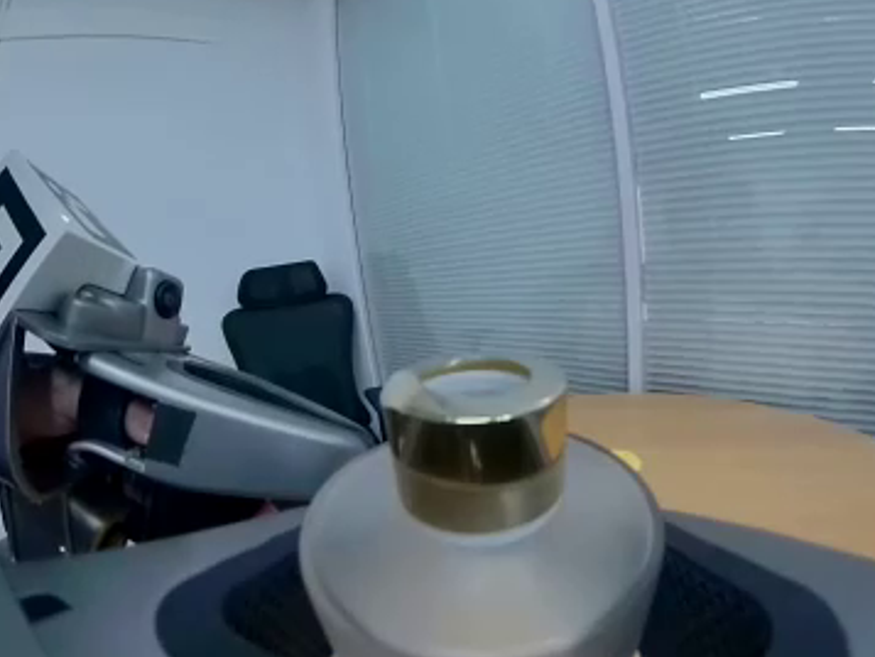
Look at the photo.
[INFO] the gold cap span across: 33 mm
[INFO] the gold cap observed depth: 60 mm
